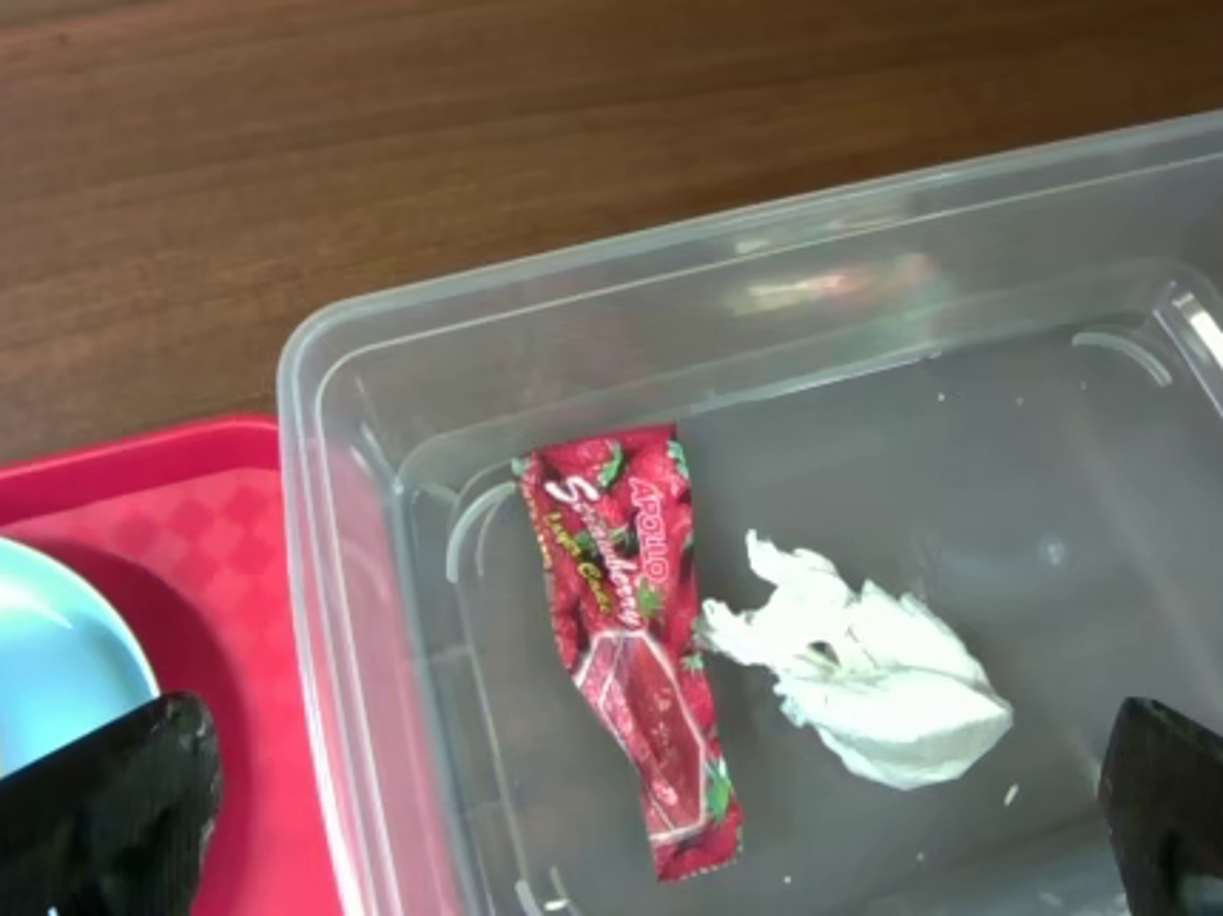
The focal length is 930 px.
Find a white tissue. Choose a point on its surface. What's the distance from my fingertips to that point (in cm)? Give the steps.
Where the fingertips would meet: at (657, 740), depth: about 9.5 cm
White tissue: at (868, 675), depth: about 26.3 cm
Forward = object depth - fingertip depth = 26.3 - 9.5 = 16.8 cm
Right of the fingertips: about 6.0 cm
Down from the fingertips: about 4.4 cm
Straight-line distance = sqrt(forward^2 + right^2 + down^2) = sqrt(16.8^2 + 6.0^2 + 4.4^2) = 18.4 cm
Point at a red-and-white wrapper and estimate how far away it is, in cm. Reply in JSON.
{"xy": [644, 635], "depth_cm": 28.1}
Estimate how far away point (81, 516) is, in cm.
29.9
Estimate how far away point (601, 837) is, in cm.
26.8
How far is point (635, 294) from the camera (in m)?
0.24
